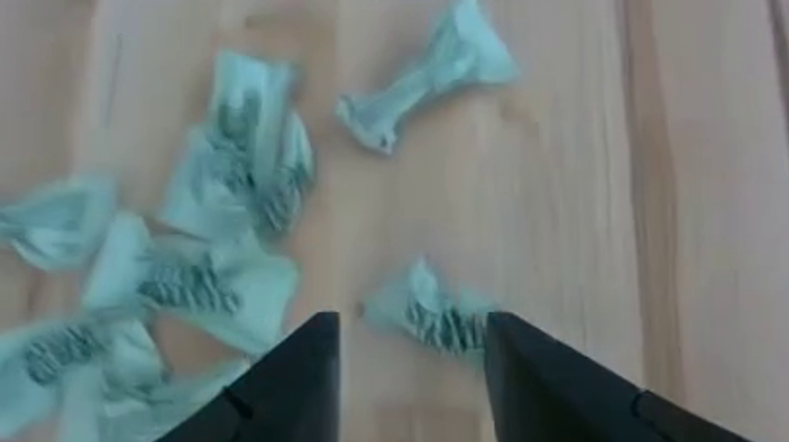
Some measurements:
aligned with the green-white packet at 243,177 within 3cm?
no
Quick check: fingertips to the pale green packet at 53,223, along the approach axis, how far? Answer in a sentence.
To be level with the pale green packet at 53,223, the gripper must still advance 9.1cm.
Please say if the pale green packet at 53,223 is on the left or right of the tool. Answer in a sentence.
Aligning the TCP with the pale green packet at 53,223 requires a shift to the left.
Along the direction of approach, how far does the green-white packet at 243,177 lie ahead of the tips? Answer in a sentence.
Ignoring sideways offset, the green-white packet at 243,177 is ahead of the fingertips along the gripper's pointing direction by 9.3cm.
